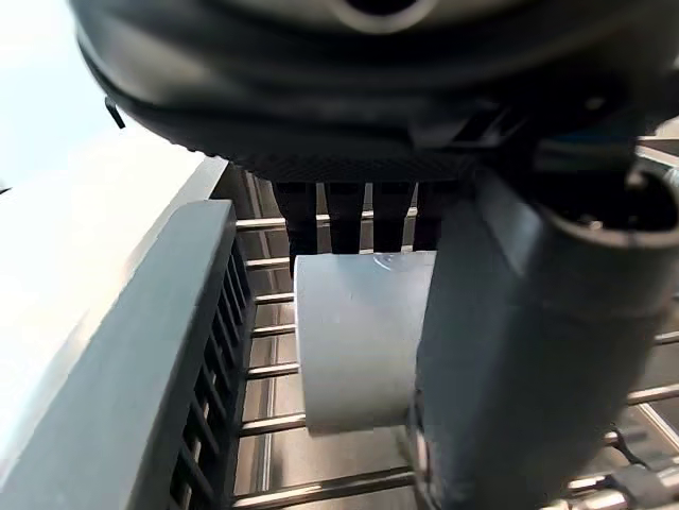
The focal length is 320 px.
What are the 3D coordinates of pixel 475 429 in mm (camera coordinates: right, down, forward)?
(23, 32, 61)

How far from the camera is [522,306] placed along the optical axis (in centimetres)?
4.9

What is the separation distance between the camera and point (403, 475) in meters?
0.099

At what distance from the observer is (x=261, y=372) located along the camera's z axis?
0.126 meters

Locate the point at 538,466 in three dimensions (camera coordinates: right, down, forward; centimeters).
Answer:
(3.6, 4.0, 6.2)

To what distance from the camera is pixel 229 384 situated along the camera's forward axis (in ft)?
0.387

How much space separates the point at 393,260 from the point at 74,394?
9.3 cm

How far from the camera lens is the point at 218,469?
0.095m

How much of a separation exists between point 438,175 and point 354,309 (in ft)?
0.151

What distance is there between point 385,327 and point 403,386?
0.058 ft

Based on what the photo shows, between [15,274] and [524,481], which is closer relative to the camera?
[524,481]

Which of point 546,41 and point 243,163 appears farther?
point 243,163

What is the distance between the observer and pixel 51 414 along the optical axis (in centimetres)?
7.3

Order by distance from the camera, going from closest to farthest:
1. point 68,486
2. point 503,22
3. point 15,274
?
1. point 503,22
2. point 68,486
3. point 15,274

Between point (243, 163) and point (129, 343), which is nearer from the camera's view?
point (243, 163)

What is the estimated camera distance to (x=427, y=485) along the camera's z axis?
0.078 meters

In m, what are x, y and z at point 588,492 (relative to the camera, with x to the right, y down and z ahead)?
(0.074, 0.072, 0.099)

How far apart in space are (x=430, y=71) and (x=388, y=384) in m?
0.078

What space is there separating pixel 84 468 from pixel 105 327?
44 millimetres

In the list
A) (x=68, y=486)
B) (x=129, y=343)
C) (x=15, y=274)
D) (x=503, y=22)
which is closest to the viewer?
(x=503, y=22)

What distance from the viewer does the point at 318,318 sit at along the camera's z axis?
0.309 ft

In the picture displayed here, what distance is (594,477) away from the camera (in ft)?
0.346

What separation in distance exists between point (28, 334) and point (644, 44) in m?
0.200
